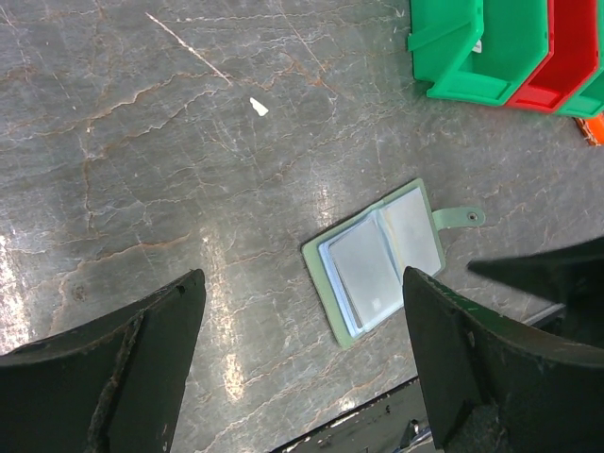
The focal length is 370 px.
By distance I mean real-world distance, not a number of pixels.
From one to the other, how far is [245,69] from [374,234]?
17.6 centimetres

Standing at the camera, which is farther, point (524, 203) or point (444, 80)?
point (524, 203)

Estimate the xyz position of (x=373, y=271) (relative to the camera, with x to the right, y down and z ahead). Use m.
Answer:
(0.059, 0.039, 0.334)

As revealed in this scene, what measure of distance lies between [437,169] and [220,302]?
268 mm

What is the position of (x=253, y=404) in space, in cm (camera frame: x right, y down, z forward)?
(-4.2, 13.8, 28.8)

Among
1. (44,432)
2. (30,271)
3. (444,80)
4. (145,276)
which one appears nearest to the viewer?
(44,432)

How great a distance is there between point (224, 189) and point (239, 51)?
0.104 meters

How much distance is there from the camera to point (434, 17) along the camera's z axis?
1.123 ft

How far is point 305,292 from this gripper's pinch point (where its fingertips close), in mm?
166

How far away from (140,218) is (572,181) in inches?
24.56

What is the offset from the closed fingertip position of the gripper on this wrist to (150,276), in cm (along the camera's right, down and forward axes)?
(-10.3, 1.3, 9.6)

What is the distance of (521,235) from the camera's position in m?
0.495

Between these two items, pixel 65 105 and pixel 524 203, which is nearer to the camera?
pixel 65 105

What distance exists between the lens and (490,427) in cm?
7.8

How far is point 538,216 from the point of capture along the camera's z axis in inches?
20.36

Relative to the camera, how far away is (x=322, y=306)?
32.1 centimetres

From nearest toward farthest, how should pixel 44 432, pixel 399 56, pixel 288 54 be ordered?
1. pixel 44 432
2. pixel 288 54
3. pixel 399 56

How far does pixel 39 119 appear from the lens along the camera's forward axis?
0.694 feet

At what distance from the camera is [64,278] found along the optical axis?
220mm

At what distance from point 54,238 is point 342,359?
0.244 meters

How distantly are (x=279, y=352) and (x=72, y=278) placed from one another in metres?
0.159

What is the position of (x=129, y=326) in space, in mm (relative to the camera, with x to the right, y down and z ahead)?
(-42, 23, 87)

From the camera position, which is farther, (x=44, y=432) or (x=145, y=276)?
(x=145, y=276)

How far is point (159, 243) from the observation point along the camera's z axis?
9.77 inches

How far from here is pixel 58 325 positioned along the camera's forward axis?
21.8 centimetres

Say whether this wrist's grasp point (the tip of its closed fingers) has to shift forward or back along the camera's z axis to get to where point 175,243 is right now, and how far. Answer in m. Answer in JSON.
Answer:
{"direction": "forward", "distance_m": 0.105}

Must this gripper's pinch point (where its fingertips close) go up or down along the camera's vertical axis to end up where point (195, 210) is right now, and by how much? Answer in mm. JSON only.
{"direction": "up", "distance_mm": 31}
